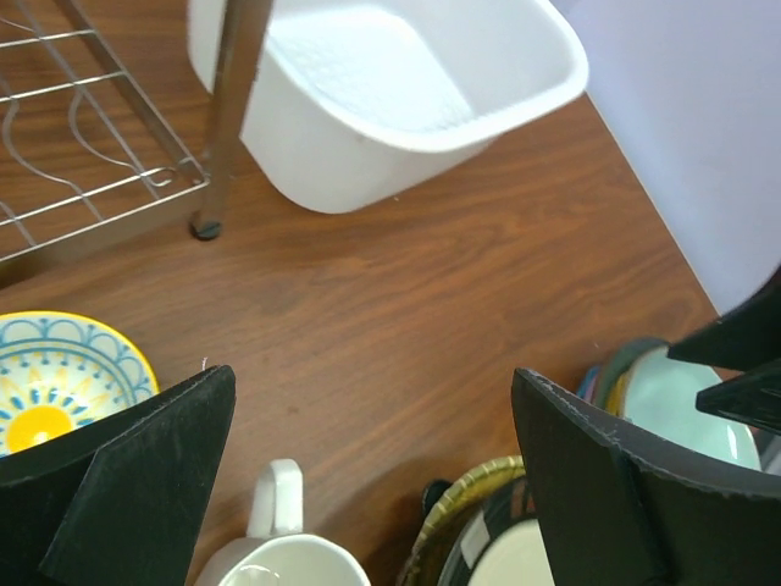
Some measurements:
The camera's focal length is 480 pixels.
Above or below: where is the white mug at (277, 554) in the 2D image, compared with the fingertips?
below
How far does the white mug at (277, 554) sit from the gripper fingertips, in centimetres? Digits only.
14.0
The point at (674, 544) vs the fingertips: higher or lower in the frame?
lower
